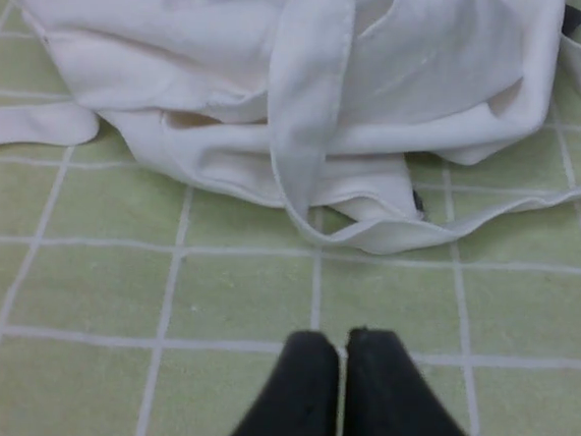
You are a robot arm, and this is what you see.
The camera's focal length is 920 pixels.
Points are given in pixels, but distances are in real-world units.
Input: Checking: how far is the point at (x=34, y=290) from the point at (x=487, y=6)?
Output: Roughly 176mm
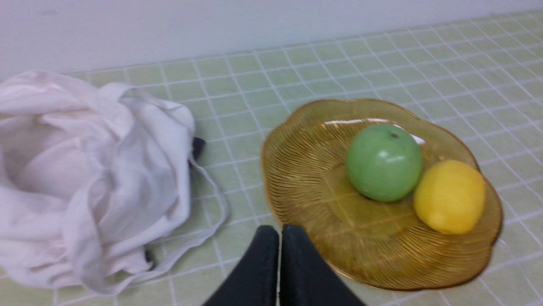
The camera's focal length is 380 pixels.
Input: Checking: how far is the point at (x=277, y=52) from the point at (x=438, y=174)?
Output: Roughly 316mm
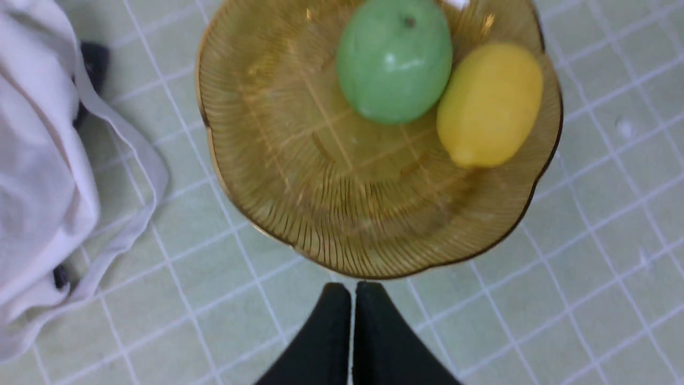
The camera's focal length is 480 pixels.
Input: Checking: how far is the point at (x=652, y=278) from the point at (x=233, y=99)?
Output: Roughly 331mm
